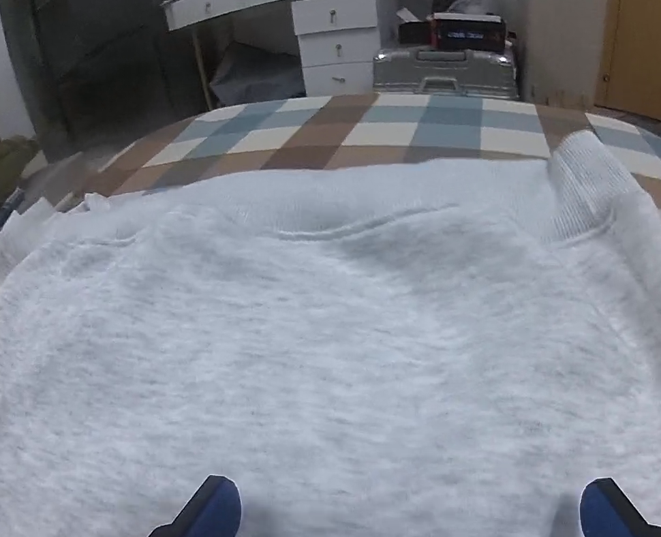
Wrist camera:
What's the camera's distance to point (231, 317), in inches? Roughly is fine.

7

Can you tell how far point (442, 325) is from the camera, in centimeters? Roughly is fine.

15

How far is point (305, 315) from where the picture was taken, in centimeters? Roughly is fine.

17

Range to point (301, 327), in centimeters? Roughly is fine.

16

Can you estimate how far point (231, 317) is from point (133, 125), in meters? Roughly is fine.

2.20

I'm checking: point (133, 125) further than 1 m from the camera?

Yes.

